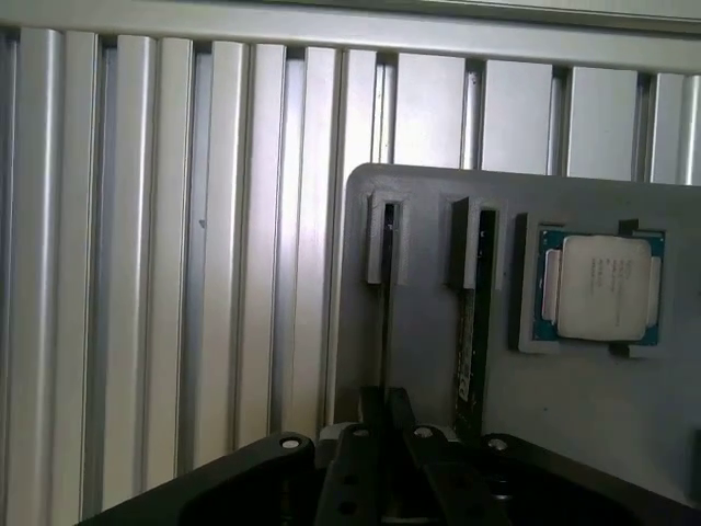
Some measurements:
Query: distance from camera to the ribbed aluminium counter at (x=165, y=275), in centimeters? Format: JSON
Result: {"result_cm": 18.8}
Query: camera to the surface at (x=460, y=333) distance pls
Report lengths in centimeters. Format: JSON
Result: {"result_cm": 18.2}
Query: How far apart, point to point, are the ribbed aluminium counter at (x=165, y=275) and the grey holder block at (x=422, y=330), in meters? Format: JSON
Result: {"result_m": 0.114}
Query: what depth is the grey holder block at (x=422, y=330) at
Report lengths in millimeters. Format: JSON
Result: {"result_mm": 184}
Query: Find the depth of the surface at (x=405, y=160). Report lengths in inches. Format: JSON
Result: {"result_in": 7.5}
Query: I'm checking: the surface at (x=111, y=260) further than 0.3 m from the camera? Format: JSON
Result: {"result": false}
